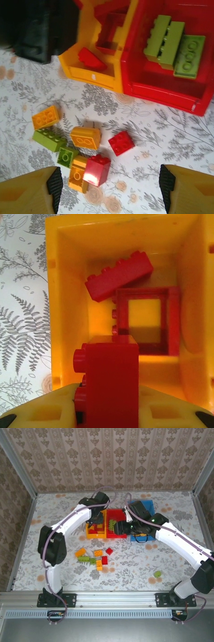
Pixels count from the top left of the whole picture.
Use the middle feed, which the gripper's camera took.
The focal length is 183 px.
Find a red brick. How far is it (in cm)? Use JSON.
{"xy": [108, 382], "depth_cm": 6.1}
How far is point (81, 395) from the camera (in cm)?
6.8
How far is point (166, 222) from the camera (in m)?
0.13
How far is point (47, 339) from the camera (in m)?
0.22
